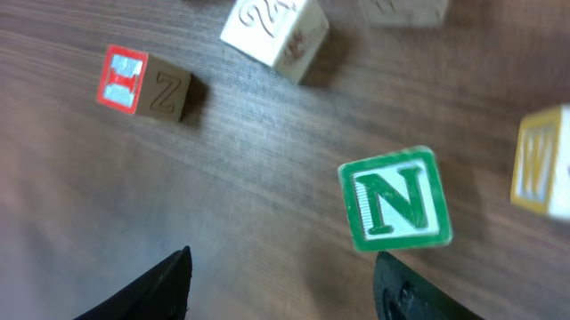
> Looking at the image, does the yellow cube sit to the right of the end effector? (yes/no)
Yes.
